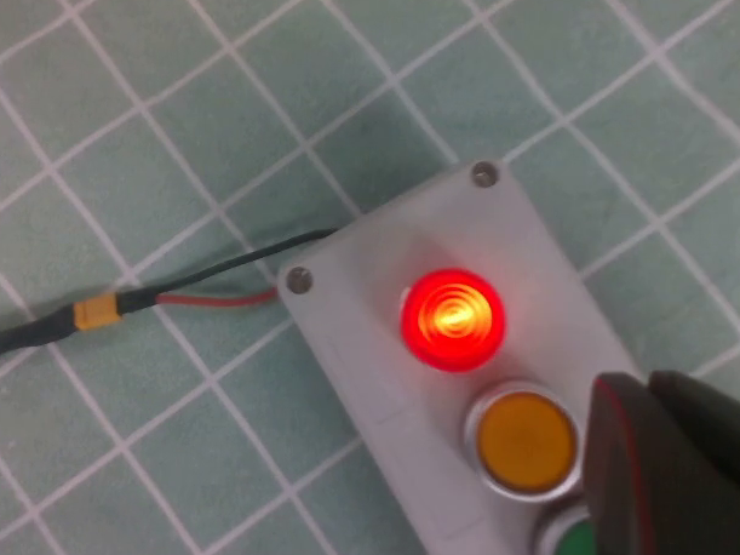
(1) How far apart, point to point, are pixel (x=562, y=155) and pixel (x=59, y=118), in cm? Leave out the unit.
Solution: 18.5
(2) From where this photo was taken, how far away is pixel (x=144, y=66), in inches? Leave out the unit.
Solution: 10.9
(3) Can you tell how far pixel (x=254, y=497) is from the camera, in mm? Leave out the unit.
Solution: 258
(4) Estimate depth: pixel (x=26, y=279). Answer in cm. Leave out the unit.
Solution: 26.8
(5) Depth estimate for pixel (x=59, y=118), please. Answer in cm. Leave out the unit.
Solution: 27.4
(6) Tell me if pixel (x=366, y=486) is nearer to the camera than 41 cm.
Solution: yes
